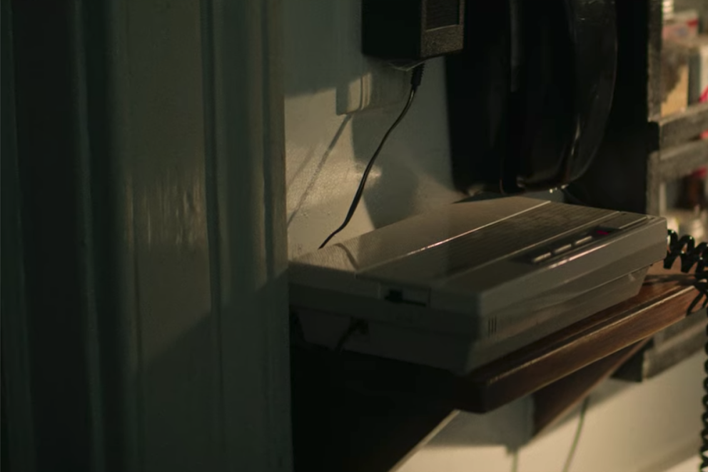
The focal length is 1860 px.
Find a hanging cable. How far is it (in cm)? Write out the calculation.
Pixel: (371, 162)
Edges: (321, 248), (424, 63)
Apparent size = √((424 - 321)² + (248 - 63)²) = 212 px
Actual size ≈ 15.0 cm
Distance = focal length × actual size / apparent size = 1860 × 15.0 / 212 = 131.6 cm
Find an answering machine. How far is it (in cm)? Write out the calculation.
Pixel: (472, 280)
Edges: (292, 308), (664, 245)
Apparent size = √((664 - 292)² + (308 - 245)²) = 377 px
Actual size ≈ 24.5 cm
Distance = focal length × actual size / apparent size = 1860 × 24.5 / 377 = 120.9 cm
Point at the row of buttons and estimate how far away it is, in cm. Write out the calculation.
Pixel: (591, 236)
Edges: (531, 261), (645, 216)
Apparent size = √((645 - 531)² + (261 - 216)²) = 123 px
Actual size ≈ 8.4 cm
Distance = focal length × actual size / apparent size = 1860 × 8.4 / 123 = 127.0 cm
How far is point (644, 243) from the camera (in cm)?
128.6
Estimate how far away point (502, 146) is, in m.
1.390
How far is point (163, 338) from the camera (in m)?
1.133
